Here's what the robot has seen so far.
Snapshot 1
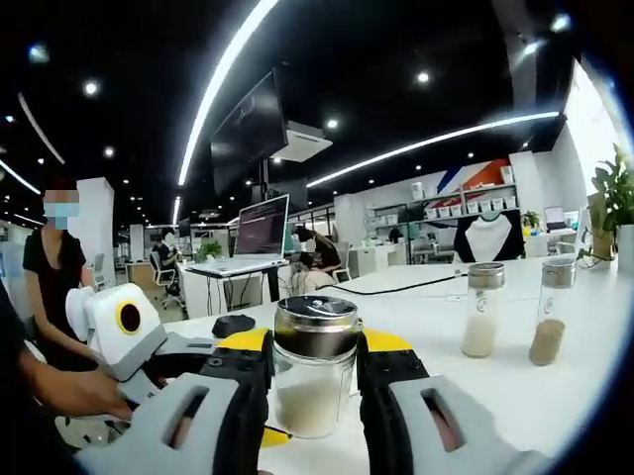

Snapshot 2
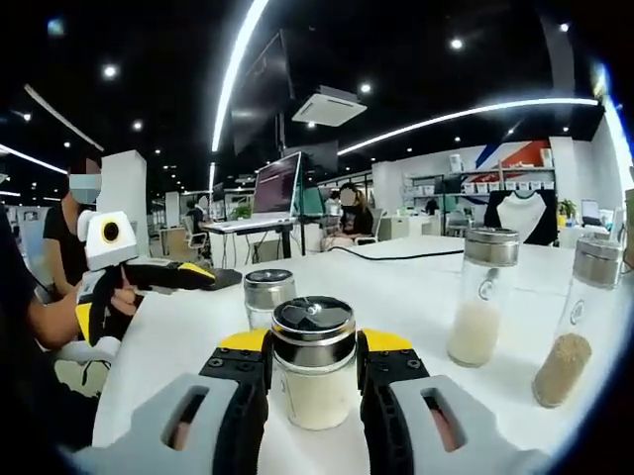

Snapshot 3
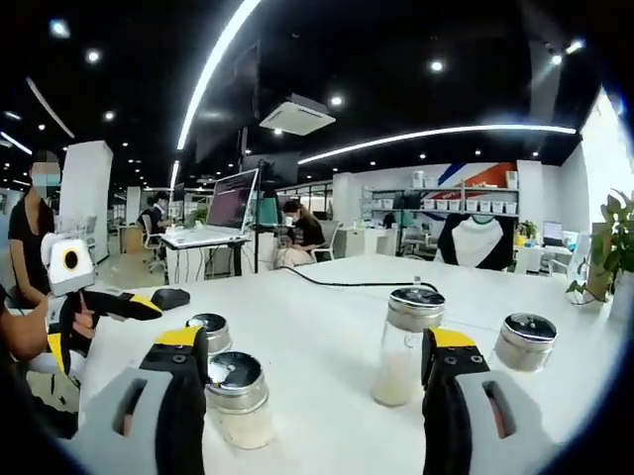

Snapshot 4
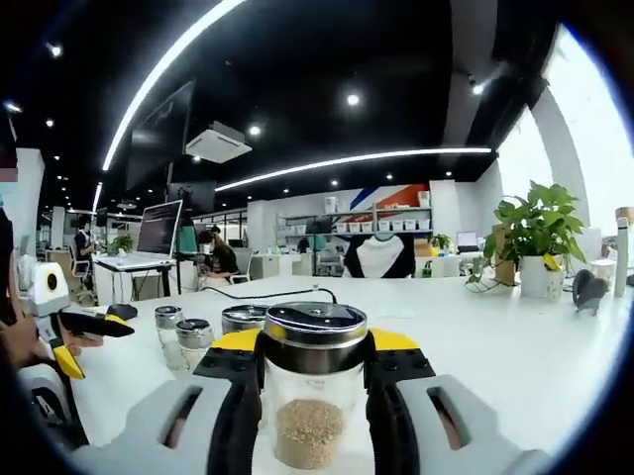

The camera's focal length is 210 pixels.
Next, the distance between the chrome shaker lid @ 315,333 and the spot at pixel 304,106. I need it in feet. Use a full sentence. The distance from the chrome shaker lid @ 315,333 to the spot at pixel 304,106 is 10.8 feet.
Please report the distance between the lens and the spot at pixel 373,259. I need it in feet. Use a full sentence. The camera is separated from the spot at pixel 373,259 by 3.9 feet.
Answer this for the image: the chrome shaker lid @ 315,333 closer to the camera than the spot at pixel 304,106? yep
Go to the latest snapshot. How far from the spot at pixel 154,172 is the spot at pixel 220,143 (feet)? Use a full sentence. Between the spot at pixel 220,143 and the spot at pixel 154,172, the distance is 8.4 feet.
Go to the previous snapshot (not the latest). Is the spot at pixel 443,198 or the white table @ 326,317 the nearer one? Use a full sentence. The spot at pixel 443,198 and the white table @ 326,317 differ in depth, and the closer of them is the white table @ 326,317.
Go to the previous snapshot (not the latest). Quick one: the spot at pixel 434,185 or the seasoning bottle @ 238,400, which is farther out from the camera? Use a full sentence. Of the seasoning bottle @ 238,400 and the spot at pixel 434,185, the more distant from the viewpoint is the spot at pixel 434,185.
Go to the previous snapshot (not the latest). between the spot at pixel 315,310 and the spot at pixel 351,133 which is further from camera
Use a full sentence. Depth comparison of the spot at pixel 315,310 and the spot at pixel 351,133: the farther is the spot at pixel 351,133.
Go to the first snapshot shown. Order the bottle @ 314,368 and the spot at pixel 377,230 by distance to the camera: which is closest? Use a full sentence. Between the bottle @ 314,368 and the spot at pixel 377,230, the one that comes first in depth is the bottle @ 314,368.
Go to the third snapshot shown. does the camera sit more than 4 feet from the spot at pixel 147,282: yep
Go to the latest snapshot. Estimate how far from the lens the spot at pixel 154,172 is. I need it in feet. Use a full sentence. In camera coordinates, the spot at pixel 154,172 has a depth of 2.2 feet.
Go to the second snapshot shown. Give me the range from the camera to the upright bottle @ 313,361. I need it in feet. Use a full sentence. The z-distance from the camera to the upright bottle @ 313,361 is 0.3 feet.
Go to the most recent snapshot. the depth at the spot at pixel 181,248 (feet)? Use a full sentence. The range from the camera to the spot at pixel 181,248 is 5.4 feet.
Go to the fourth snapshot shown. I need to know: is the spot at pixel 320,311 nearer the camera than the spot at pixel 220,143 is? yep
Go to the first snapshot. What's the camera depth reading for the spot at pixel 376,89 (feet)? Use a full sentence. The camera's distance to the spot at pixel 376,89 comes out to 7.7 feet.
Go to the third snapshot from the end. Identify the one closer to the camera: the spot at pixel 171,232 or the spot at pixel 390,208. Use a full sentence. The spot at pixel 171,232 and the spot at pixel 390,208 differ in depth, and the closer of them is the spot at pixel 171,232.
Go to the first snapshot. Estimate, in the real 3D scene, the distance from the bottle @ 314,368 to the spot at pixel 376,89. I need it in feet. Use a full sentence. In the real scene, the bottle @ 314,368 and the spot at pixel 376,89 are separated by 10.6 feet, point to point.
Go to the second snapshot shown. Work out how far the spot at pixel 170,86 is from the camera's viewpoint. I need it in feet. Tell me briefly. The depth of the spot at pixel 170,86 is 6.3 feet.
